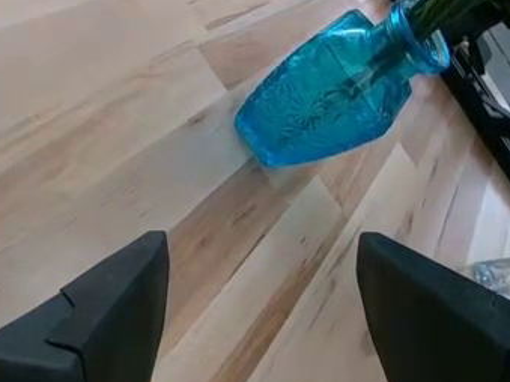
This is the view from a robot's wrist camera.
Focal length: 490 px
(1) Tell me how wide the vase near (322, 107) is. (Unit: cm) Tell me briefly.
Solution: Measured across, the vase near (322, 107) comes to 6.8 cm.
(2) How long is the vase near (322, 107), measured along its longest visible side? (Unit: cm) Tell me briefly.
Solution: Judging from the image, the vase near (322, 107) is about 12.5 cm long.
